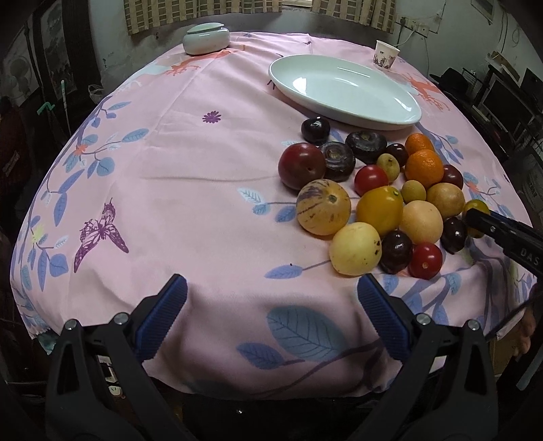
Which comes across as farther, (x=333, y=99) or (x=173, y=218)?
(x=333, y=99)

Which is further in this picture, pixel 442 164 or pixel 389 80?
pixel 389 80

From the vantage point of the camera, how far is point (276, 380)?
93mm

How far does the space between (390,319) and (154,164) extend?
23.9 centimetres

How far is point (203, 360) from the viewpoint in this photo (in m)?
0.097

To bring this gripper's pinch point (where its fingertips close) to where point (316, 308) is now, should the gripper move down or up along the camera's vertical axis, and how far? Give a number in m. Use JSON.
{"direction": "down", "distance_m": 0.023}

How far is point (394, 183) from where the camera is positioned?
19.2 cm

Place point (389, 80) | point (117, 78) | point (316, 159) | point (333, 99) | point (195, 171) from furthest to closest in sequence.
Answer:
point (117, 78) → point (389, 80) → point (333, 99) → point (195, 171) → point (316, 159)

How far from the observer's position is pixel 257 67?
0.334 meters

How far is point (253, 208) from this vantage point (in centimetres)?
17.0

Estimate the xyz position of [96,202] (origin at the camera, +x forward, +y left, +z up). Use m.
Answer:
(0.162, 0.184, 0.013)

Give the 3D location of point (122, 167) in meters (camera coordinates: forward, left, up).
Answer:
(0.191, 0.172, 0.055)

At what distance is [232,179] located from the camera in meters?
0.187

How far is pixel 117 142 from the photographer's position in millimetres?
217

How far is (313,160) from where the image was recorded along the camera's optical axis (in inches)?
6.30

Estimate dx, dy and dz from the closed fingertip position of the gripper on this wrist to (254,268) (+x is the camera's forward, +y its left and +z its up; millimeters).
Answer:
(7, 11, -1)

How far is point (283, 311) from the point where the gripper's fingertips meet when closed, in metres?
0.028

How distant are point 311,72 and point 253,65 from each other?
0.385 feet

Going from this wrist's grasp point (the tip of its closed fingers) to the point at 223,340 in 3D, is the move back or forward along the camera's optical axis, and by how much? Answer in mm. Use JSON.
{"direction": "back", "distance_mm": 26}

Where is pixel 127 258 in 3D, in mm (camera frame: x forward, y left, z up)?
(132, 112, -34)

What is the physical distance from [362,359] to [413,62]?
1563 mm

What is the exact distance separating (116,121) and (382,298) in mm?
390

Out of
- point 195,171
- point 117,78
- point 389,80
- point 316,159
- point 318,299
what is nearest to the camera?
point 318,299

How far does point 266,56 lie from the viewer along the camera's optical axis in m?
0.385

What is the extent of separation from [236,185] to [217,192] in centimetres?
1.9

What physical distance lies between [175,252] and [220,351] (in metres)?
0.078

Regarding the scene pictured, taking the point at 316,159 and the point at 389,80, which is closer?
the point at 316,159
